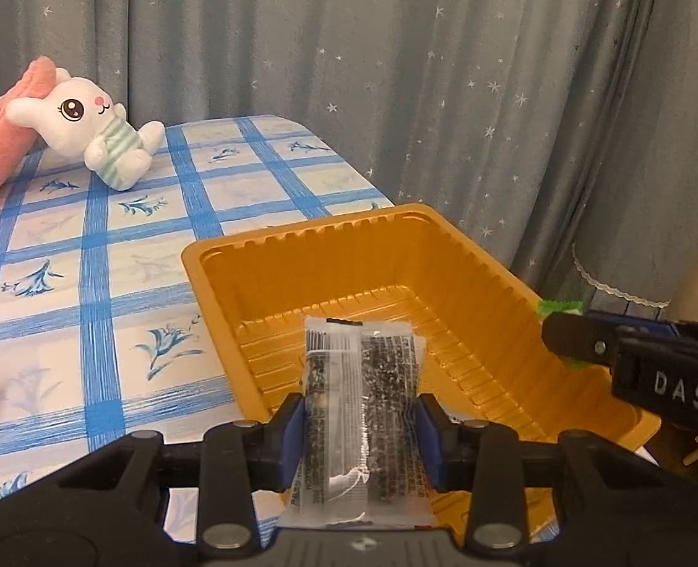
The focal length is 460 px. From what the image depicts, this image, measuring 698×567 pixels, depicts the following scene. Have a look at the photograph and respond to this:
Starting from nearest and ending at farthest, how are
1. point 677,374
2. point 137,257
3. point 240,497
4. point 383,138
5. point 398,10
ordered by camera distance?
point 240,497
point 677,374
point 137,257
point 398,10
point 383,138

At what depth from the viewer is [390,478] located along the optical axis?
12.8 centimetres

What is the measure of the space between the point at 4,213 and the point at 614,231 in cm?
125.8

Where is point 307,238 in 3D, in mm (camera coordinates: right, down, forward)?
(-31, -33, 342)

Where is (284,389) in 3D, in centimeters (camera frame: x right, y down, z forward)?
(-4.2, 6.9, 29.7)

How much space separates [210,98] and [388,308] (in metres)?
0.54

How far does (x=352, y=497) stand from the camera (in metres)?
0.12

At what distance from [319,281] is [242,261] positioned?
67 millimetres

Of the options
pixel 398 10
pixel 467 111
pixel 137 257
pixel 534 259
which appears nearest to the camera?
pixel 137 257

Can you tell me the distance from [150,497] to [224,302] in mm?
251

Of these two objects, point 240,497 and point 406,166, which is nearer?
point 240,497

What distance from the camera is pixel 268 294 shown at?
0.34 meters

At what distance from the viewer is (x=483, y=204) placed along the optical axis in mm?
1129

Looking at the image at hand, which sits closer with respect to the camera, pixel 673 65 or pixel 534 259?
pixel 673 65

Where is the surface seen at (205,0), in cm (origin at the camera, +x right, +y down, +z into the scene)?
(-22.0, -42.9, 58.2)

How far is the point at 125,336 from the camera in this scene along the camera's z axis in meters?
0.32

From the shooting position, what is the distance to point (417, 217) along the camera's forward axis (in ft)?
1.25

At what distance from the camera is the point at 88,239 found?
404mm

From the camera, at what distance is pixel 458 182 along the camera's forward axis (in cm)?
111.2

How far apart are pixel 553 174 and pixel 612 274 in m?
0.33

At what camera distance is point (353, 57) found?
77.7 cm

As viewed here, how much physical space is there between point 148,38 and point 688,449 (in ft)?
5.59
